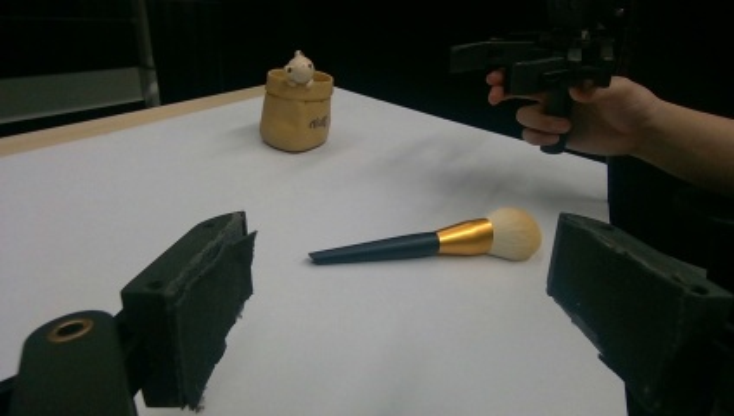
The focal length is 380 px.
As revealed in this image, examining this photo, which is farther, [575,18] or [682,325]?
[575,18]

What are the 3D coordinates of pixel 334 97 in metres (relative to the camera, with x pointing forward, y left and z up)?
(0.624, 0.053, 0.183)

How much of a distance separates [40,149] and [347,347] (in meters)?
0.349

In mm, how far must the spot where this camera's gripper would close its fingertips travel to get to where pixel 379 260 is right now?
175

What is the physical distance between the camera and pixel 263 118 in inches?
16.59

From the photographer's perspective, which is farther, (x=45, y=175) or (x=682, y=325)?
(x=45, y=175)

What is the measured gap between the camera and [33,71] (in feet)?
4.307

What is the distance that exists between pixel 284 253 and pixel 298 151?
7.12 inches

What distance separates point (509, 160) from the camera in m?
0.508

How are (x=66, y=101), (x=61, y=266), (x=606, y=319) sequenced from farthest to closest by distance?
(x=66, y=101)
(x=61, y=266)
(x=606, y=319)

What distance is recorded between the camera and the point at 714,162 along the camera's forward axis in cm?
36.3

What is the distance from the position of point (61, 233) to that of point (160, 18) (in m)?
1.610

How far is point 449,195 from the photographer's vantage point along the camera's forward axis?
0.397 metres

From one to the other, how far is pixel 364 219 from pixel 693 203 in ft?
1.144

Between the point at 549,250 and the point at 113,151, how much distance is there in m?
0.425

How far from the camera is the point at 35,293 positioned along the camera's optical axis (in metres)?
0.214

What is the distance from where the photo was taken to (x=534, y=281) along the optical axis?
0.295 m

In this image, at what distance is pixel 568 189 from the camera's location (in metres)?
0.458

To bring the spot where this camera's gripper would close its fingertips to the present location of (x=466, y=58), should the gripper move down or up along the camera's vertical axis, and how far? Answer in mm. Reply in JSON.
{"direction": "up", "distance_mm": 152}

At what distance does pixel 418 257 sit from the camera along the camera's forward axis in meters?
0.297

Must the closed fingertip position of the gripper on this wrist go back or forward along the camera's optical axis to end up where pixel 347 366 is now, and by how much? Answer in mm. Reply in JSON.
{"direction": "forward", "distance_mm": 92}

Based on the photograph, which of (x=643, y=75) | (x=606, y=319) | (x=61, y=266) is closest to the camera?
(x=606, y=319)

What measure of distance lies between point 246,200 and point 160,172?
92 millimetres

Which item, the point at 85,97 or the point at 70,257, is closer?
the point at 70,257

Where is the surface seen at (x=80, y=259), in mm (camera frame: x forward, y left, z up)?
(242, 186, -33)

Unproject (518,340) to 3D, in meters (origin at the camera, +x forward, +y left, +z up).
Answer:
(0.241, -0.098, -0.085)

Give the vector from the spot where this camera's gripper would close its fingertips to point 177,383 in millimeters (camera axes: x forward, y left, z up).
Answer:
(-49, 43, -23)
